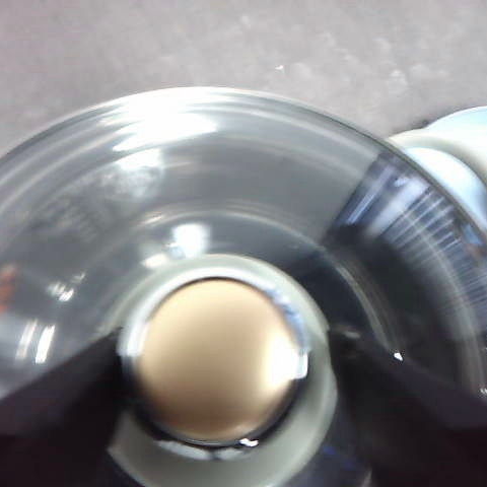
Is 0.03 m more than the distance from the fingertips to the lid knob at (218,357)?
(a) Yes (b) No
a
